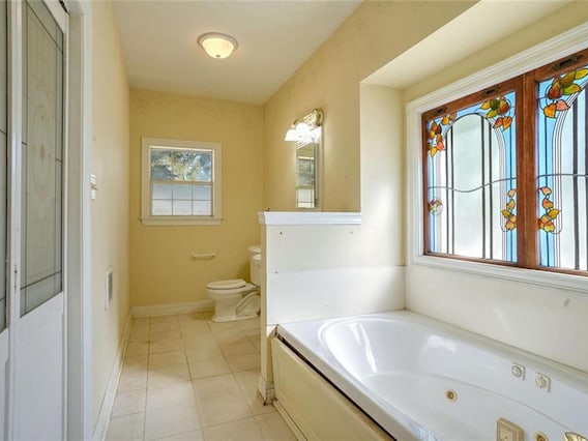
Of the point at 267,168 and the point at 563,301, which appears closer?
the point at 563,301

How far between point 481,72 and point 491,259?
1041 mm

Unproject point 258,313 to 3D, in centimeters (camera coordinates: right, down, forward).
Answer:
(-41, 106, 373)

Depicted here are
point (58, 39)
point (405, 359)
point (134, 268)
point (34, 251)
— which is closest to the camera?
point (34, 251)

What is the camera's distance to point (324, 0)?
2.20 meters

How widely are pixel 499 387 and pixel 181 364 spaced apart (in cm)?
210

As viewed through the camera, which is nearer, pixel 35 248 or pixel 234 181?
pixel 35 248

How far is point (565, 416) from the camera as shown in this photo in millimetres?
1270

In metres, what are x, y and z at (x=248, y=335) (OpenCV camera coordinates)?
(-0.43, 1.10, 3.10)

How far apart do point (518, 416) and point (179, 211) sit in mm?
3553

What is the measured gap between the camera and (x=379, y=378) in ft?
6.22

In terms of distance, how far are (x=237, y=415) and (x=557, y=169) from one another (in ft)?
6.90

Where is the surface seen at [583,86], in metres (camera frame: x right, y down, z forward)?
(1.27, -0.59, 1.43)

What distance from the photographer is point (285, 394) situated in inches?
73.4

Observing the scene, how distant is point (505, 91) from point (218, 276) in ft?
11.0

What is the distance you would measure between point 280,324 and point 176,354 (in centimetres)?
120

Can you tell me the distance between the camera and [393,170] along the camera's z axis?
236 centimetres

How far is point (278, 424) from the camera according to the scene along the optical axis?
180 cm

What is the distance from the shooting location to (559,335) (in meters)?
1.48

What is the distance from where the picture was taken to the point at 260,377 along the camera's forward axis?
7.18 feet

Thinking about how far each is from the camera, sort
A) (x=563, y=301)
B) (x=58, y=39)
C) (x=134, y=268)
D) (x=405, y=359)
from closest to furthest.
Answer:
(x=58, y=39) → (x=563, y=301) → (x=405, y=359) → (x=134, y=268)

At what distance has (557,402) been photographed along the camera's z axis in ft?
4.33

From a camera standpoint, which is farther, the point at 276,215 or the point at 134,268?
the point at 134,268
